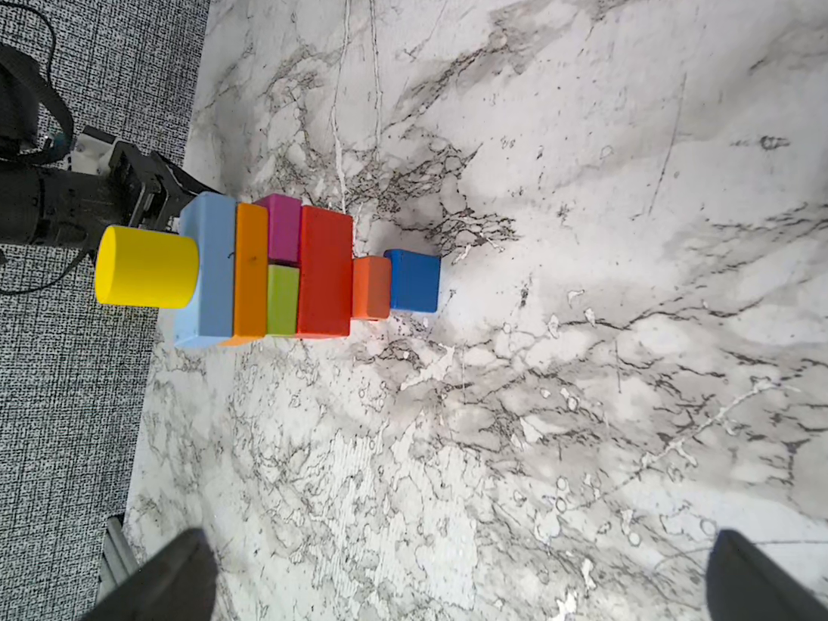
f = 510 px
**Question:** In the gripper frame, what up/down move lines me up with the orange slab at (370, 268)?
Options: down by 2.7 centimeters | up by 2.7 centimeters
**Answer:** down by 2.7 centimeters

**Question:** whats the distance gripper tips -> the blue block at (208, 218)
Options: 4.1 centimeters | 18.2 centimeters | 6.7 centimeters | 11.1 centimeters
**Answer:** 18.2 centimeters

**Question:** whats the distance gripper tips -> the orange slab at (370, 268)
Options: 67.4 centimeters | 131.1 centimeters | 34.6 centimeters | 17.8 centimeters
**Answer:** 17.8 centimeters

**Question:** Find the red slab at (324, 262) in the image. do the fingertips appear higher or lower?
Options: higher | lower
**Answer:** lower

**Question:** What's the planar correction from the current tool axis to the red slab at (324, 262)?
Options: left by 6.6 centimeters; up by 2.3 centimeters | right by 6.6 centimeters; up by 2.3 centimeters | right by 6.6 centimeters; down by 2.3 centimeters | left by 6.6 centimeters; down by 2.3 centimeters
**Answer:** left by 6.6 centimeters; down by 2.3 centimeters

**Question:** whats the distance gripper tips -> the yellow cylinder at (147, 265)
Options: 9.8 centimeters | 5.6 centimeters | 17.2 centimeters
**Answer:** 17.2 centimeters

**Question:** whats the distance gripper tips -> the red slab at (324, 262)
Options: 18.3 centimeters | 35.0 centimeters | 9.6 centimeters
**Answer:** 18.3 centimeters

